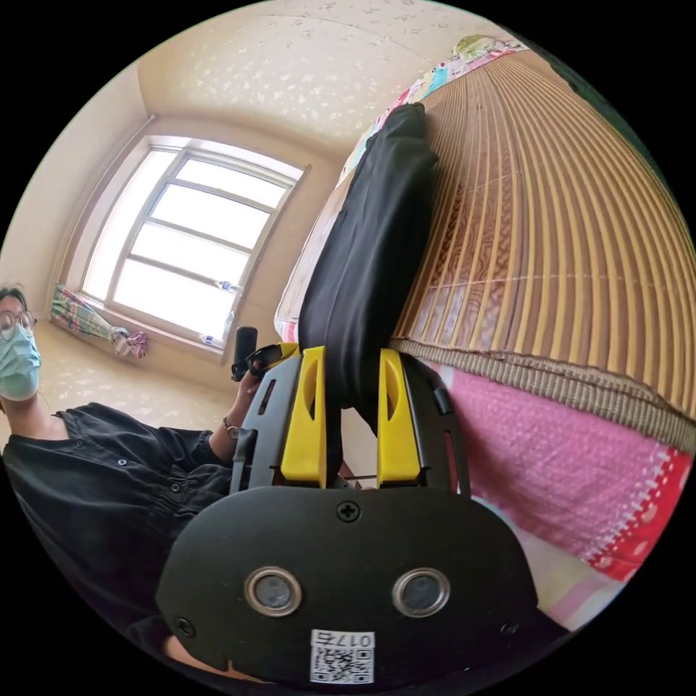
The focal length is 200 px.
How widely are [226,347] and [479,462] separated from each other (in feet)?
6.84

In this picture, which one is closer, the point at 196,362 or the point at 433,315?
the point at 433,315

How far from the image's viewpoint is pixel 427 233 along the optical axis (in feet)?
0.56

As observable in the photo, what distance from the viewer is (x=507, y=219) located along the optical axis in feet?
0.32

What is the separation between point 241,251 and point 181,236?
74.9 centimetres

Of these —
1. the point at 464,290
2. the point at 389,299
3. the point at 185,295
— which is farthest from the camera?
the point at 185,295

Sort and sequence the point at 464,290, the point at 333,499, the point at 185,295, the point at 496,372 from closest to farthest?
the point at 333,499 < the point at 496,372 < the point at 464,290 < the point at 185,295

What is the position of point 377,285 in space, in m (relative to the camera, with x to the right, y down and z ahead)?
(0.026, -0.060, 0.166)

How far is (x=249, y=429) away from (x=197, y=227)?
257.5cm

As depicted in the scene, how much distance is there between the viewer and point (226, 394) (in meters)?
1.78

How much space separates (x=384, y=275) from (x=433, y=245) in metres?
0.06

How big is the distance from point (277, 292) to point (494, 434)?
200.7cm

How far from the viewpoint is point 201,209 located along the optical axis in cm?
152.1

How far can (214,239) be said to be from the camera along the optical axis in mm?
1647

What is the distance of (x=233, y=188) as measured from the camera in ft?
5.29

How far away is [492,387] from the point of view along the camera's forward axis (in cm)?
8.8

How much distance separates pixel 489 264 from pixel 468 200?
92 millimetres

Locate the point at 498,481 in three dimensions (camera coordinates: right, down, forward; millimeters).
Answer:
(82, 68, 78)

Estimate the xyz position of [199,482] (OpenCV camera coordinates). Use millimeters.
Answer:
(-293, 251, 286)

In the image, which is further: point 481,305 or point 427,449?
point 481,305

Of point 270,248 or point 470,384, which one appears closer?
point 470,384

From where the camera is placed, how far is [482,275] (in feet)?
0.36

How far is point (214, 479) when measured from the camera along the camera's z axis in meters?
0.30
